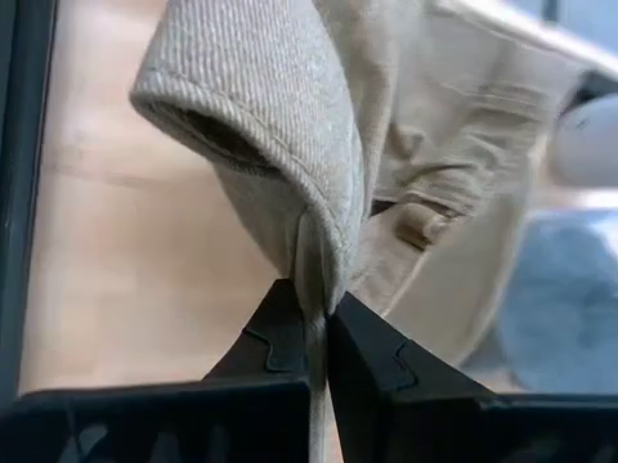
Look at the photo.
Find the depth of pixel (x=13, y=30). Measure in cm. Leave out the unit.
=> 18.8
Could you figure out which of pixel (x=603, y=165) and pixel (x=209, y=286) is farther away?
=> pixel (x=603, y=165)
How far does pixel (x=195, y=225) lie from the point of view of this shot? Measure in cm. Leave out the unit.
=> 23.3
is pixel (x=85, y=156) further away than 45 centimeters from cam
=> no
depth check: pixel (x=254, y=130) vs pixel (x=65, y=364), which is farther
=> pixel (x=65, y=364)
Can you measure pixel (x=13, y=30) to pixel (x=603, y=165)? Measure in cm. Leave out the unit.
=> 39.3
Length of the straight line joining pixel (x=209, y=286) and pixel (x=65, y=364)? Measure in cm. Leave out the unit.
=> 8.5
